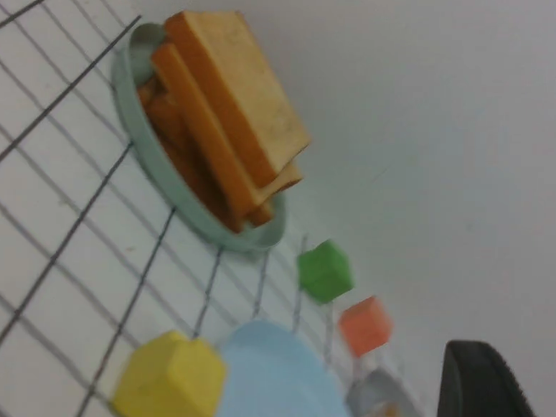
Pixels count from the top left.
Camera distance of the toast @ [234, 103]?
It's roughly 41.6cm from the lens.

Estimate the real-world distance between the surface at [399, 145] and the toast @ [234, 103].
About 23.2cm, straight-line.

Compare the depth of the surface at [36, 80] and the surface at [357, 336]. Which is farther?
I'd go with the surface at [357, 336].

Please report the distance between the lens and the surface at [56, 63].
Around 40.3cm.

Based on this photo, what's the distance between the surface at [356, 220] and the surface at [357, 336]?
That's roughly 11.6cm.

Quick check: how far is the surface at [56, 63] from the surface at [54, 305]?
approx 17.6cm

What's the spatial distance between the surface at [511, 301] and the surface at [36, 80]?
roughly 51.4cm

What's the difference between how far the surface at [356, 220] is and how far the surface at [54, 305] is from the camera?
34.8cm farther.

